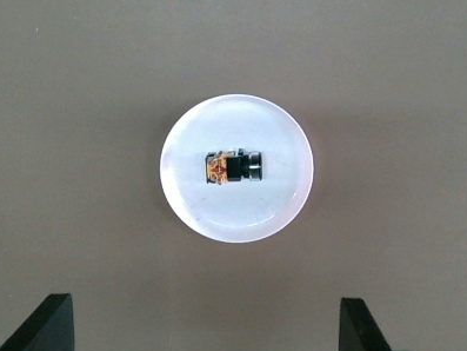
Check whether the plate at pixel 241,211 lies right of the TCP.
yes
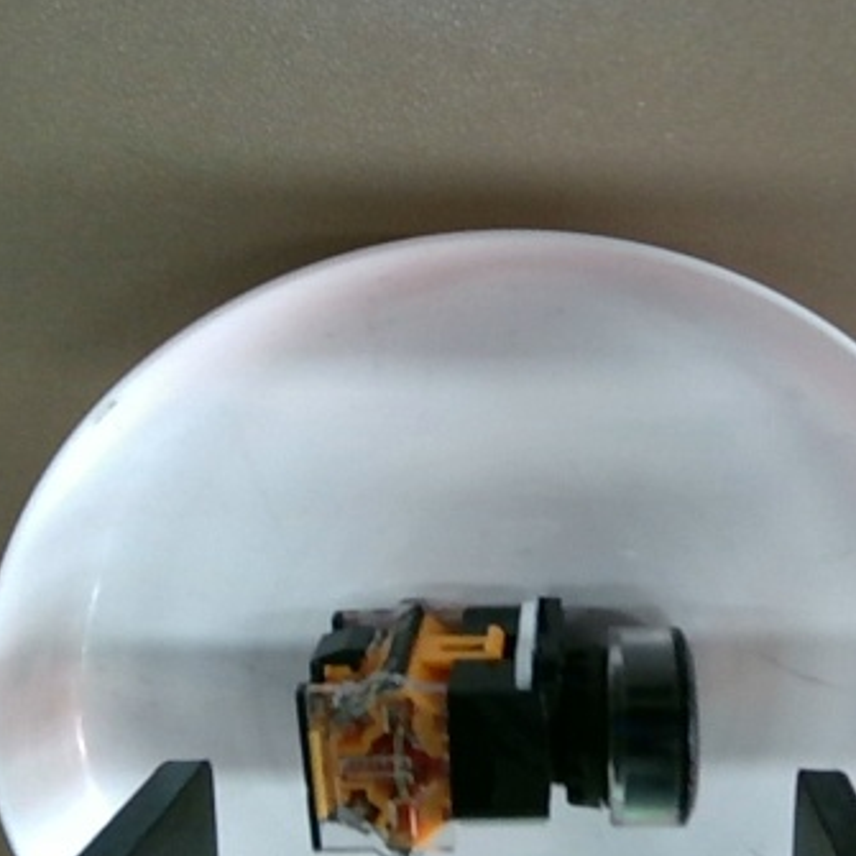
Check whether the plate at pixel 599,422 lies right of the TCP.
yes
